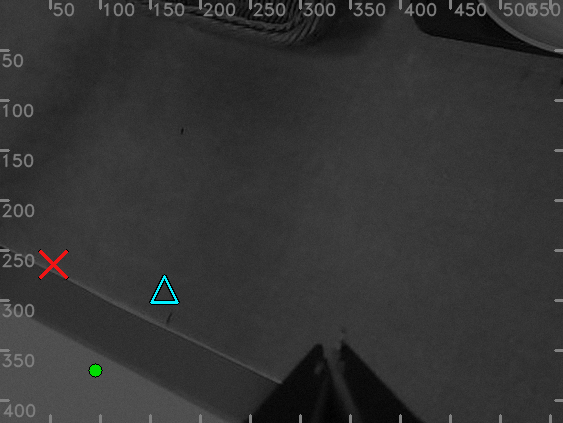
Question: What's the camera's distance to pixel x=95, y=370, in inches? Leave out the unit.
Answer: 19.9

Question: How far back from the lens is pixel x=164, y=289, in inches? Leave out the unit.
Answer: 19.3

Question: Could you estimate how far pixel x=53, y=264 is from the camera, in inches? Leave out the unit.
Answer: 21.8

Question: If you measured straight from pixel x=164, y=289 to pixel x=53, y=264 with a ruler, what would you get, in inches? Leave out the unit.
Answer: 4.9

